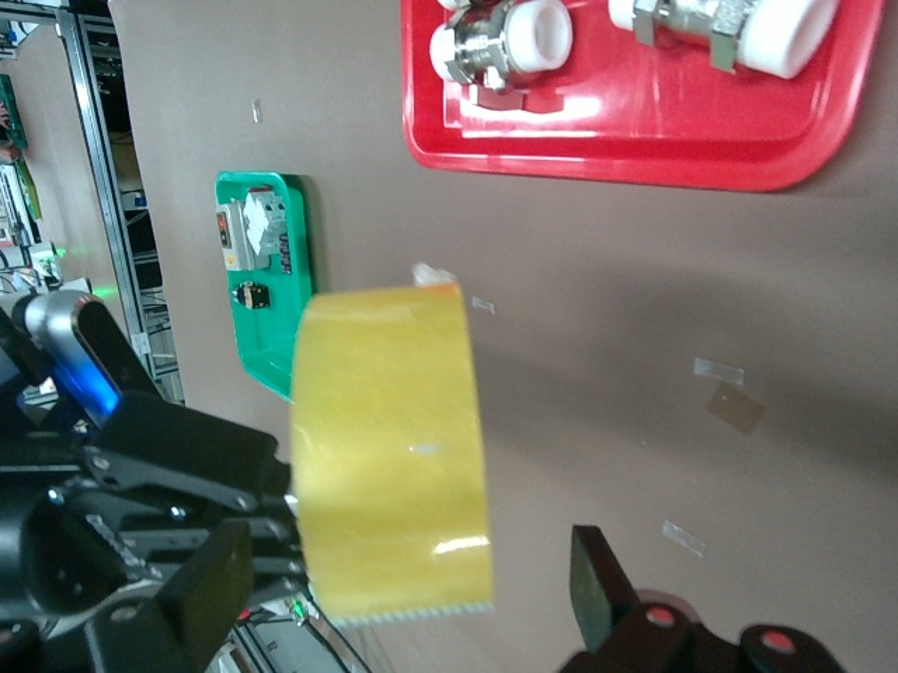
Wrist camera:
- Measure longest side of the tape. I need it in m.
- approximately 0.108 m
